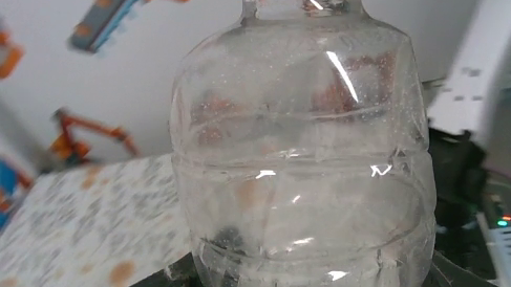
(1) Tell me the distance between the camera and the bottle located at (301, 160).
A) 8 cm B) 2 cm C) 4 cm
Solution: A) 8 cm
